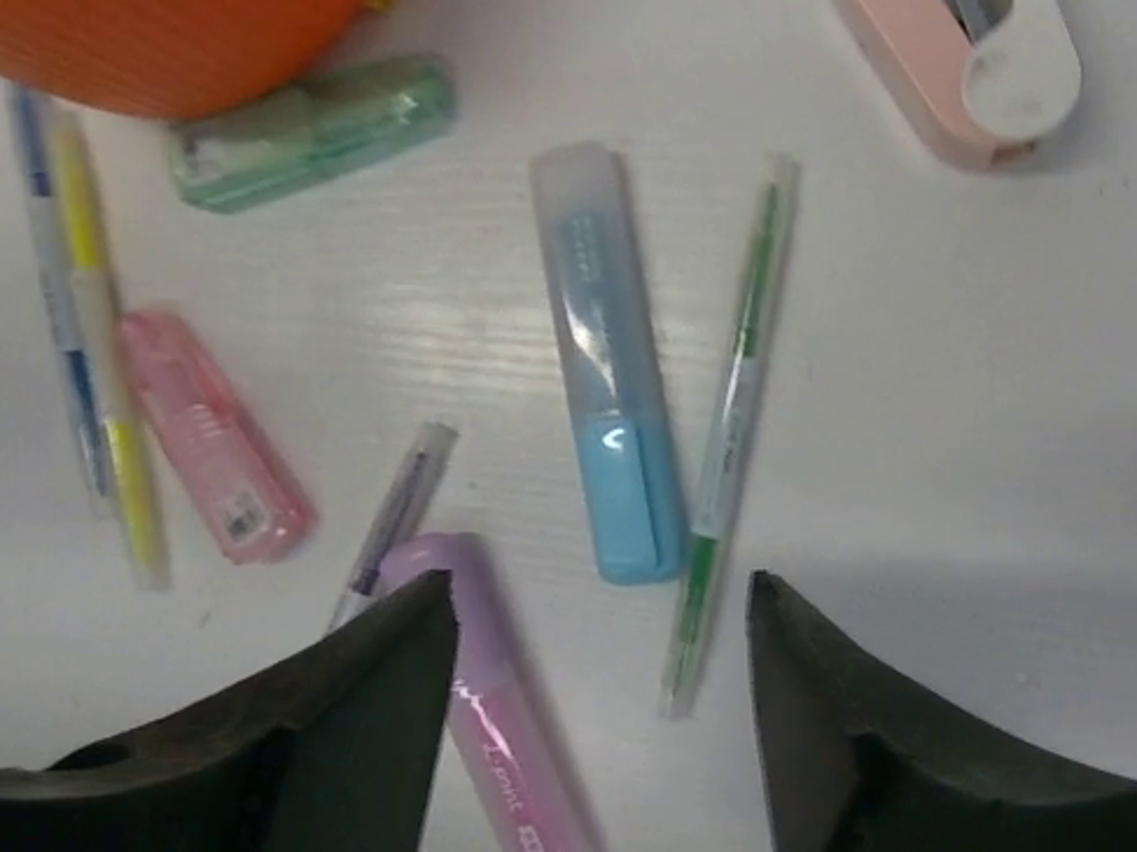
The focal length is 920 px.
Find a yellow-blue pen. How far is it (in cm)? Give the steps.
Location: (92, 288)
Edge pixels: (56, 111), (152, 587)
Size in pixels = √((152 - 56)² + (587 - 111)²) = 486 px
Physical size ≈ 15.1 cm
Distance = focal length × physical size / size in pixels = 920 × 15.1 / 486 = 28.6 cm
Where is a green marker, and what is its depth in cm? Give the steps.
Location: (720, 486)
Edge pixels: (672, 718), (787, 160)
Size in pixels = √((787 - 672)² + (718 - 160)²) = 570 px
Physical size ≈ 15.4 cm
Distance = focal length × physical size / size in pixels = 920 × 15.4 / 570 = 24.9 cm
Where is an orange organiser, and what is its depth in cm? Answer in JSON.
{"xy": [143, 19], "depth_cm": 19.9}
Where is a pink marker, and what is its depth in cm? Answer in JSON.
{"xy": [545, 834], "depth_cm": 25.2}
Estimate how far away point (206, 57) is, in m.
0.220
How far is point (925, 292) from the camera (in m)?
0.235
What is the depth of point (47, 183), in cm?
28.3
